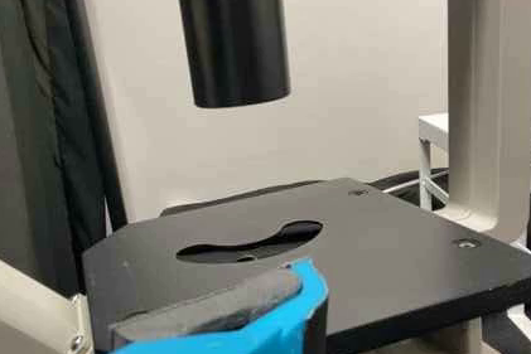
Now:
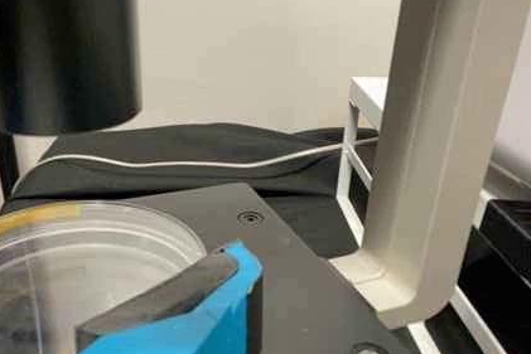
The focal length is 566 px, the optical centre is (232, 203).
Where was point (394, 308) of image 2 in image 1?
[482, 231]
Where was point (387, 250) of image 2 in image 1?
[470, 197]
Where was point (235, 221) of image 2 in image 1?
[347, 194]
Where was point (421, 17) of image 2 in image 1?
[463, 20]
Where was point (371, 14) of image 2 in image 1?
[427, 73]
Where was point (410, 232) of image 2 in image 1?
[485, 176]
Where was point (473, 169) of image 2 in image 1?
[522, 116]
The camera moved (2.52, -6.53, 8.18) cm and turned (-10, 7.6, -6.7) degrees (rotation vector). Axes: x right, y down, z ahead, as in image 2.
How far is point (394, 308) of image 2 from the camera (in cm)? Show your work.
Same point in image 1: (482, 231)
Lens distortion: small
Without the rotation = (482, 231) rotated by (10, -7.6, 6.7) degrees = (398, 156)
Shift in y = 156 − 308 = -152 px
Pixels from centre = 156 − 203 = -47 px
Depth = (focal length × move down − pixels from centre × move ahead) ÷ shift = (566 × (-6.53) − (-47) × 8.18) ÷ (-152) = (-3695.98 − (-384.46)) ÷ (-152) = -3311.52 ÷ (-152) = 21.8 cm
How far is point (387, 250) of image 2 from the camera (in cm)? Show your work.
Same point in image 1: (470, 197)
Lens distortion: small
Without the rotation = (470, 197) rotated by (10, -7.6, 6.7) degrees = (393, 123)
Shift in y = 123 − 250 = -127 px
Pixels from centre = 123 − 203 = -80 px
Depth = (focal length × move down − pixels from centre × move ahead) ÷ shift = (566 × (-6.53) − (-80) × 8.18) ÷ (-127) = (-3695.98 − (-654.4)) ÷ (-127) = -3041.58 ÷ (-127) = 23.9 cm
